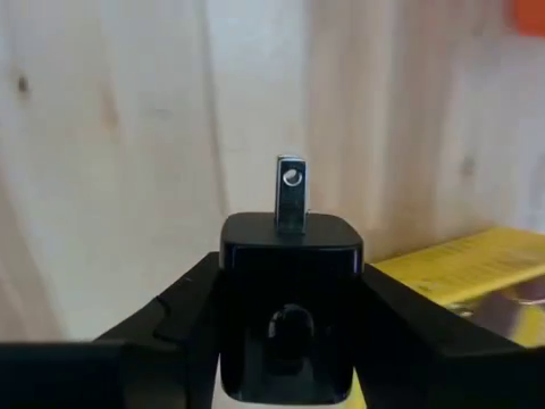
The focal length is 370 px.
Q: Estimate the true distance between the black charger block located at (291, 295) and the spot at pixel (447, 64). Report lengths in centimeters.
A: 17.2 centimeters
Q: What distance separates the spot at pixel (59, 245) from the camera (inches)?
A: 6.6 inches
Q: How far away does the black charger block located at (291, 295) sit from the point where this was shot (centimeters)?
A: 8.1 centimeters
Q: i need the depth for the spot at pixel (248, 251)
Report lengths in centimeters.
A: 8.0 centimeters
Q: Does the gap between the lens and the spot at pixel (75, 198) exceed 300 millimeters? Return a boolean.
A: false
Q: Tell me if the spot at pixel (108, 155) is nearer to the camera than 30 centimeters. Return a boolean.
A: true
